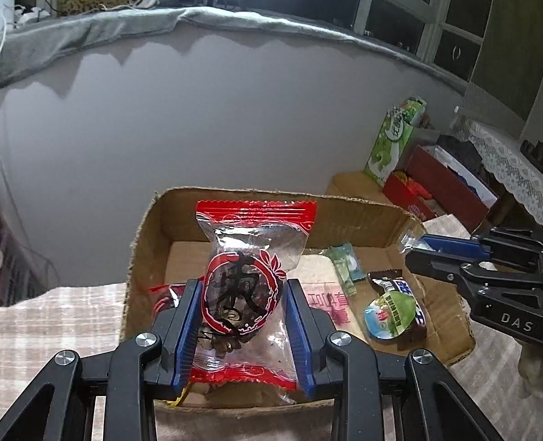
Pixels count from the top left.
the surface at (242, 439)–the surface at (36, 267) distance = 81cm.
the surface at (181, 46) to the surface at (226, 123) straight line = 21cm.
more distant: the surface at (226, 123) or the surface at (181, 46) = The surface at (226, 123).
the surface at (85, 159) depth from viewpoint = 49cm.
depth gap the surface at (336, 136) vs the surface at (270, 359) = 65cm.
